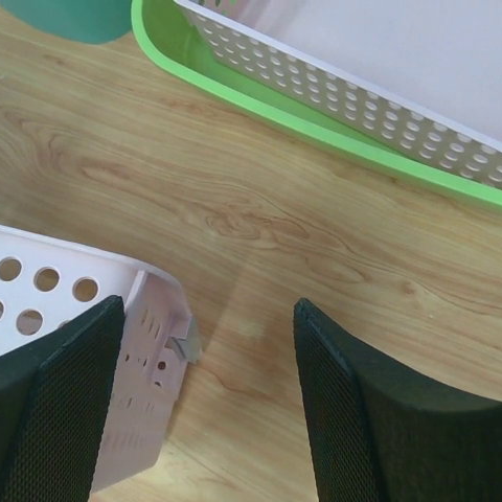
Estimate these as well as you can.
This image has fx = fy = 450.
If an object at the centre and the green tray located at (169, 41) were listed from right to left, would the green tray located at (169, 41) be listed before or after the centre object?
after
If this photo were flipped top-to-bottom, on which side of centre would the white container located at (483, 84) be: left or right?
right
